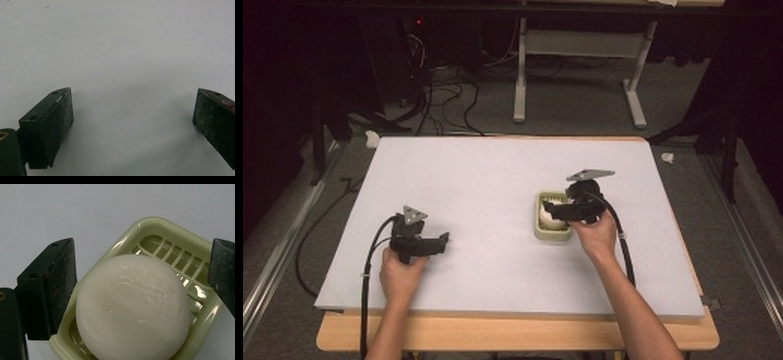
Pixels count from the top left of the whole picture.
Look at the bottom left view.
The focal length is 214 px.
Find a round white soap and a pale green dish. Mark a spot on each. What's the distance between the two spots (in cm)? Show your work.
Round white soap: at (133, 306), depth ~ 11.5 cm
Pale green dish: at (162, 235), depth ~ 17.2 cm
Offset across the image ~ 4.9 cm
Depth offset = 17.2 - 11.5 = 5.7 cm
Total distance = sqrt(offset across the image**2 + depth offset**2) = sqrt(4.9**2 + 5.7**2) = 7.5 cm
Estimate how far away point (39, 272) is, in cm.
7.0
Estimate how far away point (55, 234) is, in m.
0.214
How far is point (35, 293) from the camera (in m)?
0.068
